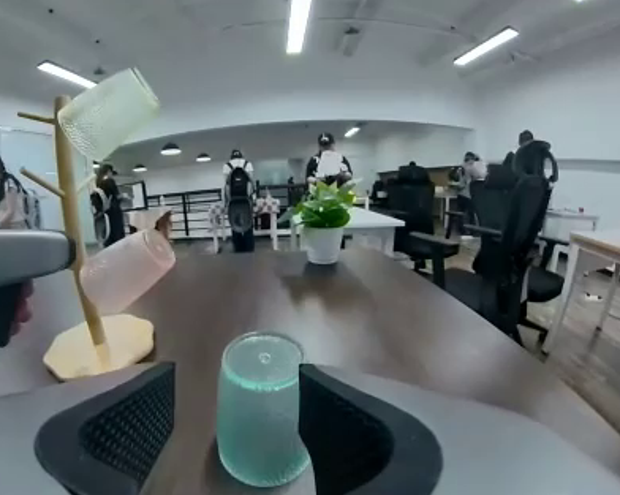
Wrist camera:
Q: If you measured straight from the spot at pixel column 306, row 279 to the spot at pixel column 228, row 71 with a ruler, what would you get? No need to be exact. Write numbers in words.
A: Four hundred fifty-seven centimetres.
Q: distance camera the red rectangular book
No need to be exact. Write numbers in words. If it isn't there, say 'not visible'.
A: not visible
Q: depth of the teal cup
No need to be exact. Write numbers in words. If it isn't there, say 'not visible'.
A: Twelve centimetres.
